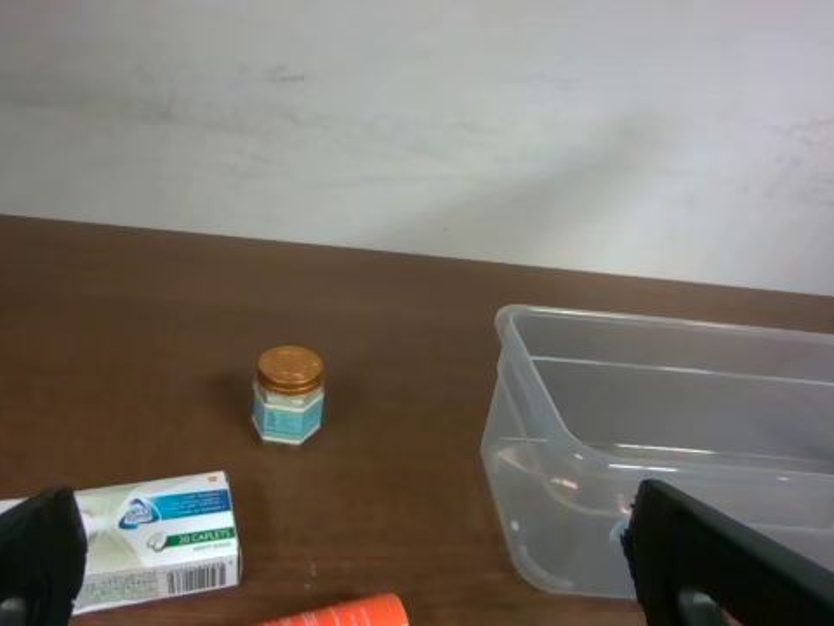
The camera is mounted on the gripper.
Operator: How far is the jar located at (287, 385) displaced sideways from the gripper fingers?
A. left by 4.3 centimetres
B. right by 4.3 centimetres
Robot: A. left by 4.3 centimetres
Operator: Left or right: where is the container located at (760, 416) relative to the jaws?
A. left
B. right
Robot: B. right
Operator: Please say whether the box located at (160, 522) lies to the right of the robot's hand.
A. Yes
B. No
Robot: B. No
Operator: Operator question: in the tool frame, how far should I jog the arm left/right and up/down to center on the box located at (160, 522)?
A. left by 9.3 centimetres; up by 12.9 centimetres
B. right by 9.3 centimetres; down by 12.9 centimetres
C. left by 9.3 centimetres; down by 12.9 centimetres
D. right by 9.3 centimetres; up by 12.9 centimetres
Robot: C. left by 9.3 centimetres; down by 12.9 centimetres
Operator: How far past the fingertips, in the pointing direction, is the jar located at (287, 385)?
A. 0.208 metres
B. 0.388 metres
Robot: A. 0.208 metres
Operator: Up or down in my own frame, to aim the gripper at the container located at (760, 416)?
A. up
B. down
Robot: B. down
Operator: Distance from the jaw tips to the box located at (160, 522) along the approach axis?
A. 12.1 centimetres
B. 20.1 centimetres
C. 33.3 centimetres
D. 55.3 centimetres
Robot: A. 12.1 centimetres
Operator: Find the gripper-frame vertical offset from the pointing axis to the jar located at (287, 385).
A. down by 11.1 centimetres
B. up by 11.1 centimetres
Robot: A. down by 11.1 centimetres
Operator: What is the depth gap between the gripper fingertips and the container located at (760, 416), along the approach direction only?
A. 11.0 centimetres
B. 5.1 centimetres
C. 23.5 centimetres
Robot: C. 23.5 centimetres
